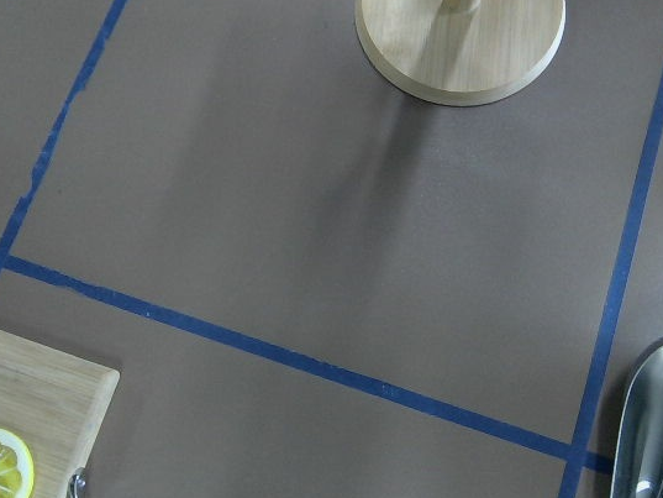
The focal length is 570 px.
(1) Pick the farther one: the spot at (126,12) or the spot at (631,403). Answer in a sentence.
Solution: Measured from the camera, the farther of the spot at (126,12) and the spot at (631,403) is the spot at (126,12).
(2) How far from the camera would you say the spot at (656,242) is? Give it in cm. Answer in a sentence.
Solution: In this image, the depth of the spot at (656,242) is roughly 37.8 cm.
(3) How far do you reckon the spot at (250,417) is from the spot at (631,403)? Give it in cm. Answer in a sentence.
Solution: The spot at (250,417) and the spot at (631,403) sit about 23.1 cm from each other.
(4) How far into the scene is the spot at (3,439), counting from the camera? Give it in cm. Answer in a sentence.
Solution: In this image, the depth of the spot at (3,439) is roughly 35.0 cm.
